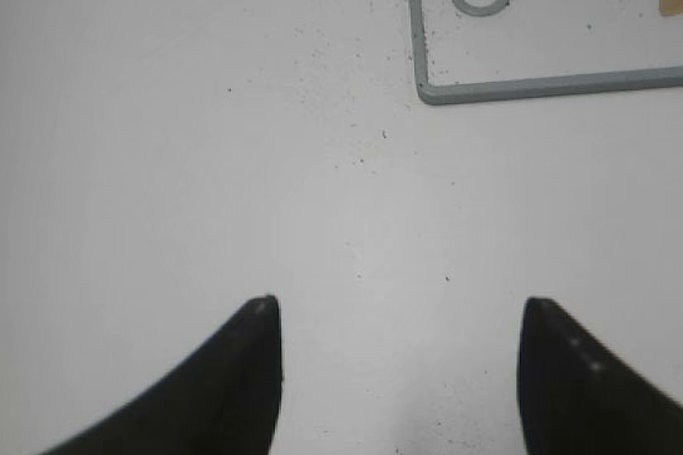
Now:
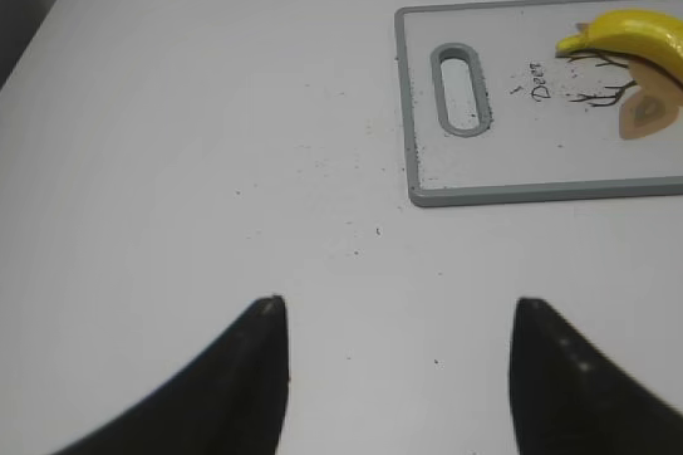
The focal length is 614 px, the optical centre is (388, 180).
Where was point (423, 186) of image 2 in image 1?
[433, 82]
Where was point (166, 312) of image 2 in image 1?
[167, 232]
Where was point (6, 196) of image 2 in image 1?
out of view
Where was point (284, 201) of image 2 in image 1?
[280, 102]
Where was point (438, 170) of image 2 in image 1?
[449, 61]
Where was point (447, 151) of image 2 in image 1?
[460, 36]
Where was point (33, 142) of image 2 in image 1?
out of view
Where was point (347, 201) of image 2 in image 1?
[348, 100]
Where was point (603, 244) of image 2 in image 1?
[628, 146]
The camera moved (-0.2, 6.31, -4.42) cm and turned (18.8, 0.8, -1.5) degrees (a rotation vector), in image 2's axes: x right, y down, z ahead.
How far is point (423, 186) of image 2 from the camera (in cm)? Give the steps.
Same point in image 1: (433, 82)
Lens distortion: small
With the camera's turn undone = (433, 82) rotated by (-18.8, -0.8, 1.5) degrees = (424, 286)
Parallax in y = 286 − 186 = 100 px
Pixels from centre = 286 − 180 = 106 px
Depth = (focal length × move down − pixels from centre × move ahead) ÷ parallax = (614 × 6.31 − 106 × (-4.42)) ÷ 100 = (3874.34 − (-468.52)) ÷ 100 = 4342.86 ÷ 100 = 43.4 cm
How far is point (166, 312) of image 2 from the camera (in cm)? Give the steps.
Same point in image 1: (167, 232)
Lens distortion: small
With the camera's turn undone = (167, 232) rotated by (-18.8, -0.8, 1.5) degrees = (133, 443)
Parallax in y = 443 − 312 = 131 px
Pixels from centre = 443 − 180 = 263 px
Depth = (focal length × move down − pixels from centre × move ahead) ÷ parallax = (614 × 6.31 − 263 × (-4.42)) ÷ 131 = (3874.34 − (-1162.46)) ÷ 131 = 5036.8 ÷ 131 = 38.4 cm
